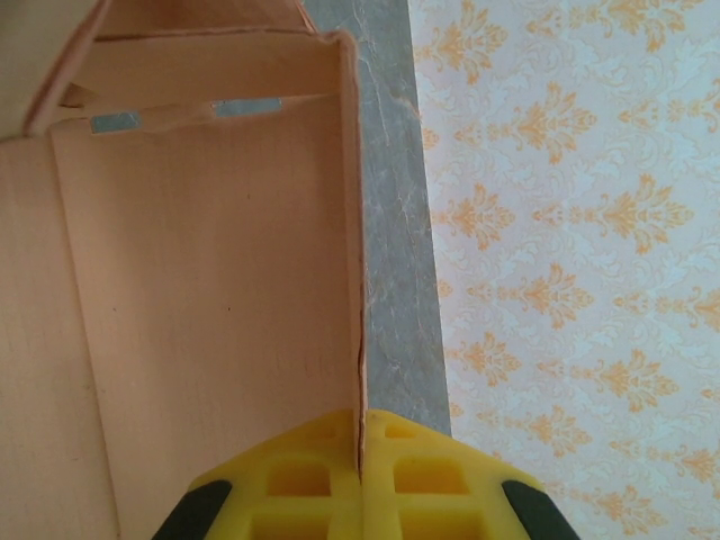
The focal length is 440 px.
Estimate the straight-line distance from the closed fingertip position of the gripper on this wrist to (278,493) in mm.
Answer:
27

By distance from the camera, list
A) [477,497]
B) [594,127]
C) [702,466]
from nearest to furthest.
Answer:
[477,497]
[594,127]
[702,466]

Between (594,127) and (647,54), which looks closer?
(647,54)

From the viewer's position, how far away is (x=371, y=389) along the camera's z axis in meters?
0.317

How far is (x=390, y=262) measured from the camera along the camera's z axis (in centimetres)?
33.1

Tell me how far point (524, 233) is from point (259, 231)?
0.988 ft

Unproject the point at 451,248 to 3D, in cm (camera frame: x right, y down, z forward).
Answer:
(8.2, -1.7, 41.4)

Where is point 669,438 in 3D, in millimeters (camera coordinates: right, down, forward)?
(260, 146, 370)

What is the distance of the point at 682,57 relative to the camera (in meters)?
0.284

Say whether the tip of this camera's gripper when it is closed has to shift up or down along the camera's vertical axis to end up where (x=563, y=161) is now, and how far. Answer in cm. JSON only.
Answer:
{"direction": "up", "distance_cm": 11.7}

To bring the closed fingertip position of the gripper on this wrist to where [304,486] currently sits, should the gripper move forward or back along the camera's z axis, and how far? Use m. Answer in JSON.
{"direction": "back", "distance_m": 0.021}

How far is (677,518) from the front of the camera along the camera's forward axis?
39.0cm

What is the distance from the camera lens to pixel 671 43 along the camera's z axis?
28.5 centimetres

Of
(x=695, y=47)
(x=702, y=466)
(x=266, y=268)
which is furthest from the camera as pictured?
(x=702, y=466)

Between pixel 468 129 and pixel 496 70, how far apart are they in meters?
0.050

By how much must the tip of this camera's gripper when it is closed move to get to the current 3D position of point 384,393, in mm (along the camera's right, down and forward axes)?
(14, 61, 239)

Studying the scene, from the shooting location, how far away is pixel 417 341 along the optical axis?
0.378m

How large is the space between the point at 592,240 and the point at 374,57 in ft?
0.719

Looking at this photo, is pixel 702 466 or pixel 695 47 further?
pixel 702 466

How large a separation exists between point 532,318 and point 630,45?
0.735 ft

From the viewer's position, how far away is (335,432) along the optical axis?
81 mm

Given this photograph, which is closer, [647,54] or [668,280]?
[647,54]

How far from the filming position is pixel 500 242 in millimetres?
388

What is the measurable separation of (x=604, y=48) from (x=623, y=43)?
0.038 feet

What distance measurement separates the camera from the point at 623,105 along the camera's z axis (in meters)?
0.309

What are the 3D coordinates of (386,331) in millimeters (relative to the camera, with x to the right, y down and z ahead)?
(16, 49, 331)

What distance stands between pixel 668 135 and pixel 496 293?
17.9 centimetres
